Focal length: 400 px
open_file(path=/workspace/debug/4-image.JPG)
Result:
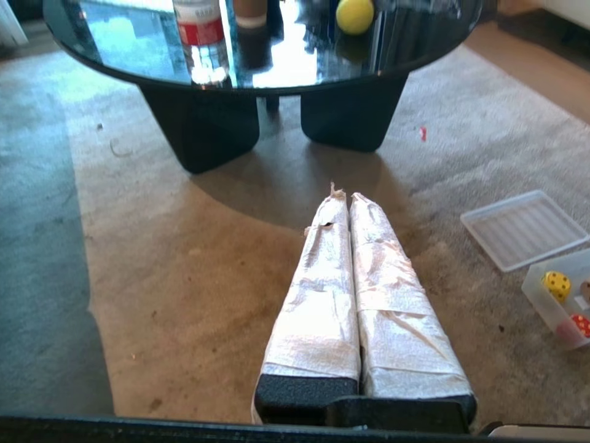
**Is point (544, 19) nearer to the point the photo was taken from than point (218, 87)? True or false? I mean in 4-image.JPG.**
False.

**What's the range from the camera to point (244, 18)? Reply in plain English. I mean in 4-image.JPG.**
Estimated at 76.3 cm.

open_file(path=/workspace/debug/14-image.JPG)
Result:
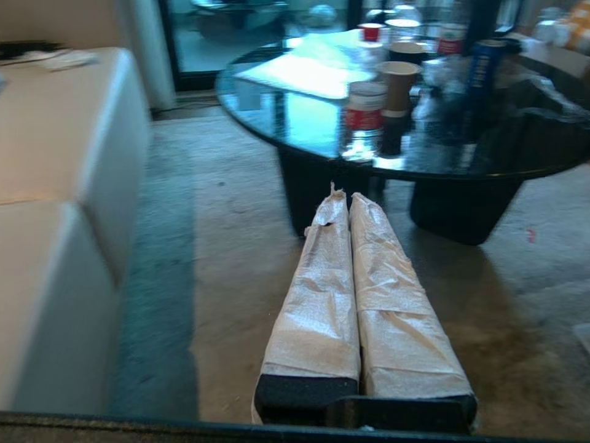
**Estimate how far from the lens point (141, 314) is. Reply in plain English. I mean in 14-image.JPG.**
It's about 98.3 cm away.

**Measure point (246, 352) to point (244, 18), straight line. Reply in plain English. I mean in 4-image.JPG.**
Close to 65.3 cm.

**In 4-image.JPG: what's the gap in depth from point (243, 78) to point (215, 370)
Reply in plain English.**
Estimated 13.6 cm.

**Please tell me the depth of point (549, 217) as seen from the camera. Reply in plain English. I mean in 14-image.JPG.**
127.3 cm from the camera.

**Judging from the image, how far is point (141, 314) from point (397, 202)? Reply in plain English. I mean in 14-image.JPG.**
85.6 cm or so.

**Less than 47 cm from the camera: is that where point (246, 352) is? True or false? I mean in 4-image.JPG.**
False.

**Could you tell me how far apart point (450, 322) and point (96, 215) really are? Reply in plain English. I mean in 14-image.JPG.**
Straight line: 80.7 cm.

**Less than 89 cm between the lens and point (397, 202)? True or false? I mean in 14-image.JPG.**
False.

